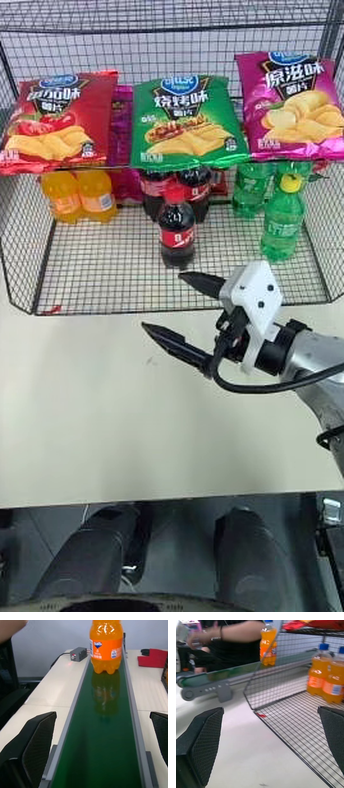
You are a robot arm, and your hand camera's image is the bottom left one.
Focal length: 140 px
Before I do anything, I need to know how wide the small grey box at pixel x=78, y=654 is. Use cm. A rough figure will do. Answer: 7 centimeters
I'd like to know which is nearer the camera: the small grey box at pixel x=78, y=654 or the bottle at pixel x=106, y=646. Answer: the bottle
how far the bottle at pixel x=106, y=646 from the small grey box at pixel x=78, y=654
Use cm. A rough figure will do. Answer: 29 centimeters
